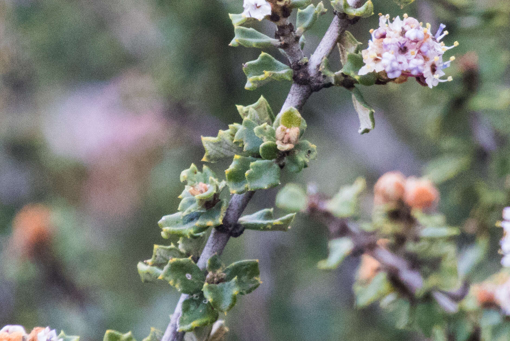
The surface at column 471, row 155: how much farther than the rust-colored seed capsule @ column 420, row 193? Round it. 1 inch
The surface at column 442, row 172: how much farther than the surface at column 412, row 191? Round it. 1 inch
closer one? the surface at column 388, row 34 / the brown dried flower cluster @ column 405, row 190 the surface at column 388, row 34
